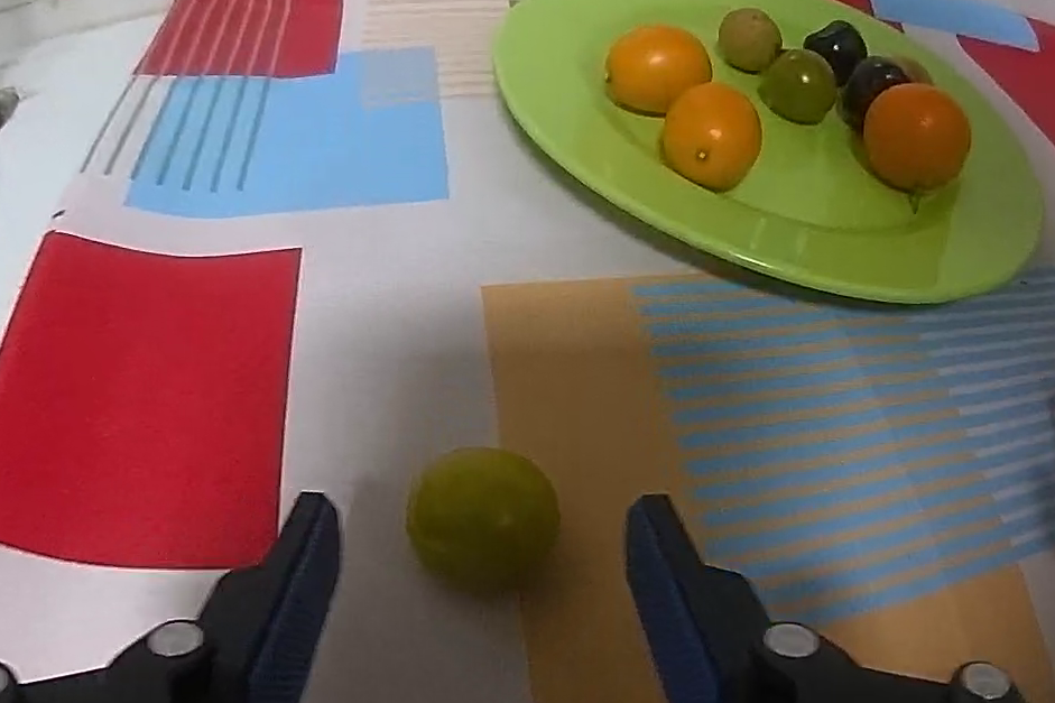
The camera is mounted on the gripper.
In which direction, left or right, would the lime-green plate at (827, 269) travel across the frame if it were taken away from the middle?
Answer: Right.
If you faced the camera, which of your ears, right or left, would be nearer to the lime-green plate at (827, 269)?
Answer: Left.
